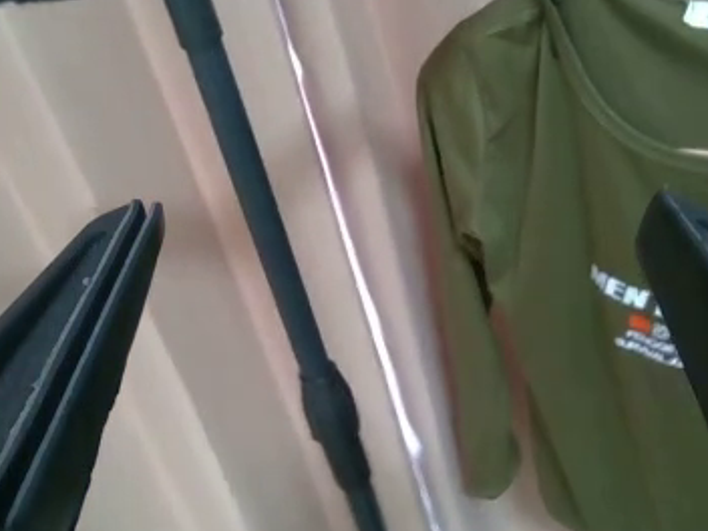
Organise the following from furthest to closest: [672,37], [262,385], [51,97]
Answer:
[262,385], [51,97], [672,37]

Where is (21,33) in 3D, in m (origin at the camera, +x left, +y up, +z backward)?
(0.270, 0.189, -0.522)

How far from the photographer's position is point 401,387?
0.79 meters

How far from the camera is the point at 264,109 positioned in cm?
61.7

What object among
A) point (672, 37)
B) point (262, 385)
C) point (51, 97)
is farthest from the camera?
point (262, 385)

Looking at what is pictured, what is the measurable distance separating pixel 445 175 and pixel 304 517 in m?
0.52

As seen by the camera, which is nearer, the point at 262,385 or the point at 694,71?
the point at 694,71

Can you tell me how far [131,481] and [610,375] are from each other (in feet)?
1.75

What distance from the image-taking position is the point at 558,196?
0.55 metres

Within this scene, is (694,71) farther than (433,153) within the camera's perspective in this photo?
No

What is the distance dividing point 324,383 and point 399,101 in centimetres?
33.6

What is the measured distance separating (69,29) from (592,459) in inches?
24.87

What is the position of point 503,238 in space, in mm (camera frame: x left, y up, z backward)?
(-139, 26, -601)

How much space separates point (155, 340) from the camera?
686mm

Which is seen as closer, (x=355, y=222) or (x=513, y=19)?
(x=513, y=19)

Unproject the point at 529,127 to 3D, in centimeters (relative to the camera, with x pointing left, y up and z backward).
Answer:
(-14.9, 11.7, -54.8)

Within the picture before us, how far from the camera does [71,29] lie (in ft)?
1.76

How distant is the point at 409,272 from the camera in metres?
0.73

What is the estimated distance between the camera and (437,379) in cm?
80.1

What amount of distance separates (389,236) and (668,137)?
31.6 cm

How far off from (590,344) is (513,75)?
250mm

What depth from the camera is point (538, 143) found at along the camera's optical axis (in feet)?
1.77

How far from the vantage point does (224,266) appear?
0.68m
